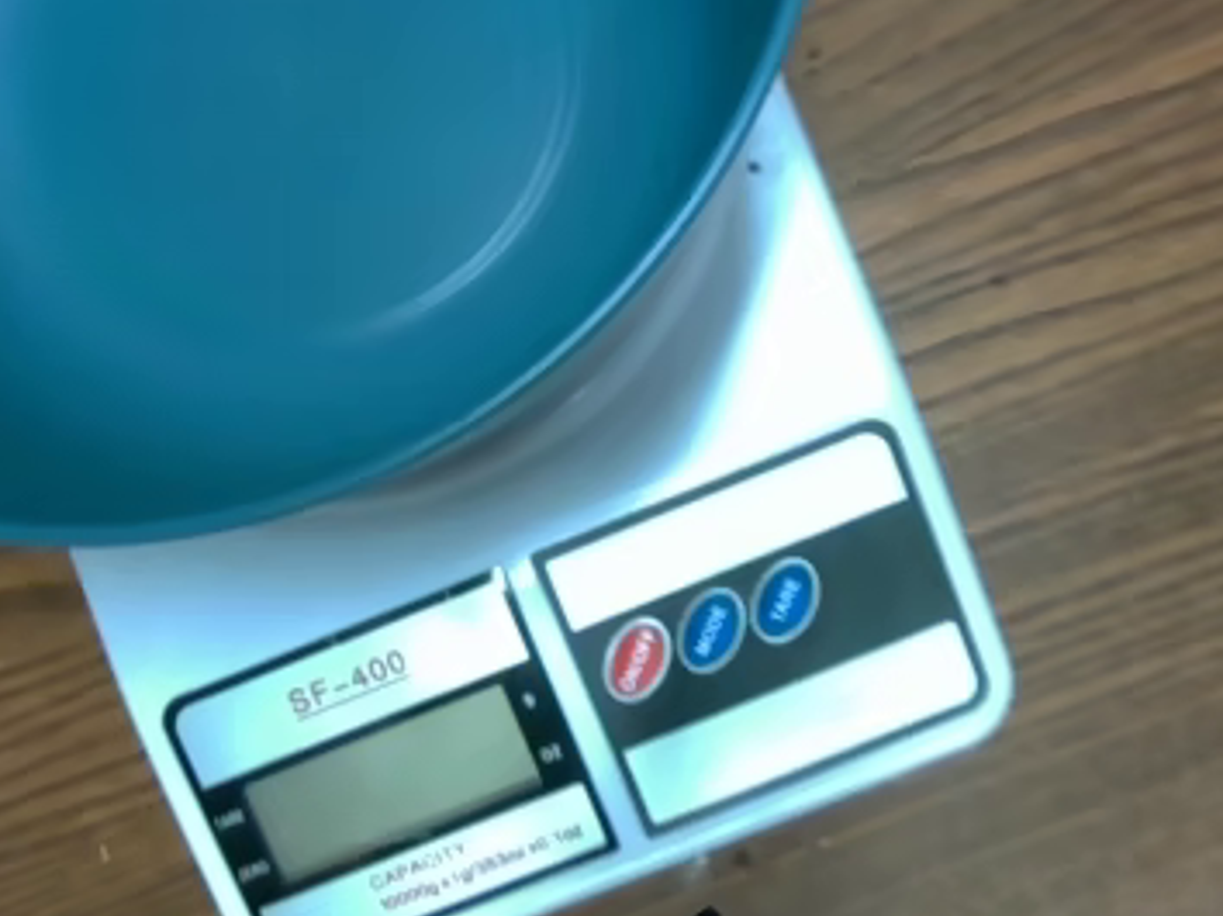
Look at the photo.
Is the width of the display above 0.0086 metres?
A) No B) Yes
B
